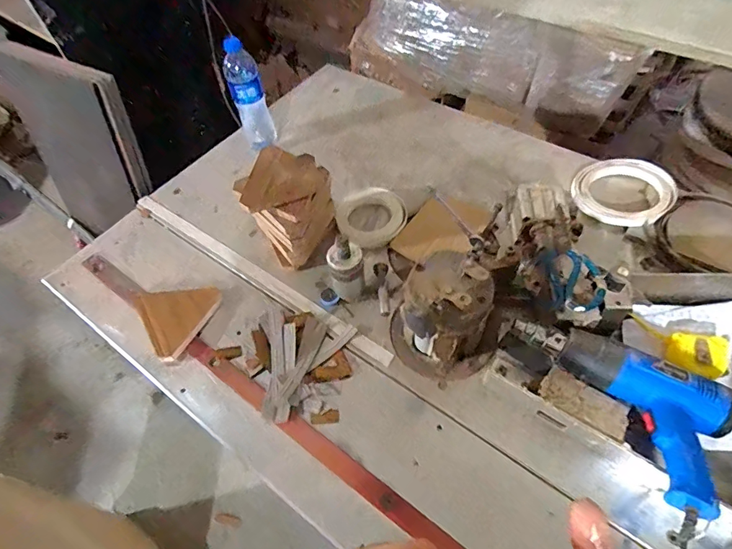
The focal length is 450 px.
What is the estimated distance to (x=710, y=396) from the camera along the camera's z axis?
22.07 inches

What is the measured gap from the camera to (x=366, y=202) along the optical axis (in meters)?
0.894

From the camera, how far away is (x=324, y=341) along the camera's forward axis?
0.720m

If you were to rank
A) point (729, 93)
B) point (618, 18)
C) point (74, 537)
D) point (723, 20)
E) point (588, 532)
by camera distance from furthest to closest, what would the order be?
point (729, 93) > point (74, 537) > point (618, 18) > point (723, 20) > point (588, 532)

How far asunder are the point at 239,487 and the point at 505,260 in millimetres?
1163

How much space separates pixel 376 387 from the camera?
2.207 feet

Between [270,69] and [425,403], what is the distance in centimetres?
251.3

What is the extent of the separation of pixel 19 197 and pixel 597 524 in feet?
7.933

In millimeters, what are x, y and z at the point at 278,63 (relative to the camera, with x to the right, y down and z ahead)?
(-520, -1251, 2655)

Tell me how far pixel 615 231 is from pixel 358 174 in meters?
0.500

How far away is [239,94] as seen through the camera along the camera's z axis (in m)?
0.897

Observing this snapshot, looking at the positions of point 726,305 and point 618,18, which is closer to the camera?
point 726,305

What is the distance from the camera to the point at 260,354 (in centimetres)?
71.3

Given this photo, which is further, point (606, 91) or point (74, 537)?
point (606, 91)

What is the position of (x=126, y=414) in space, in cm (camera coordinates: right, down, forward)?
(-81.9, 47.9, 153.5)

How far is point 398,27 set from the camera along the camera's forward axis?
1.687m

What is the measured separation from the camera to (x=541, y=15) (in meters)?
1.005

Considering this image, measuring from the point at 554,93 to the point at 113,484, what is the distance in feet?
6.481

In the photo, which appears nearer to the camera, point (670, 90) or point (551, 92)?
point (551, 92)

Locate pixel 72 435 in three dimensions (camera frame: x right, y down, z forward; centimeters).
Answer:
(-97.9, 53.4, 149.4)

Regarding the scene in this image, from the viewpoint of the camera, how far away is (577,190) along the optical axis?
0.852 m

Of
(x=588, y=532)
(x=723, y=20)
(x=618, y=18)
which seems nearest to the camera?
(x=588, y=532)

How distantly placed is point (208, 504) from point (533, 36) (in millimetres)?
1721
